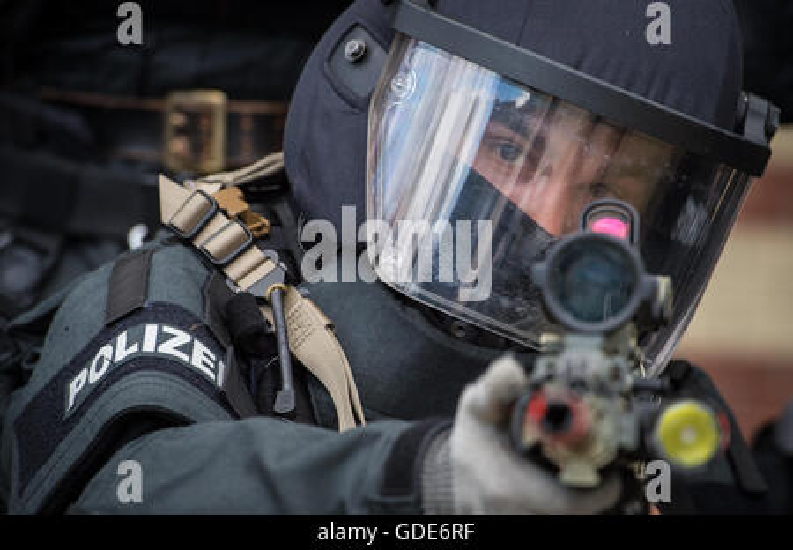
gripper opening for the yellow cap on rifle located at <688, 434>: 1.3 inches
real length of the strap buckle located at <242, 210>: 1.8 inches
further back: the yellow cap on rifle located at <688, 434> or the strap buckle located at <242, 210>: The strap buckle
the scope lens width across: 1.8 inches
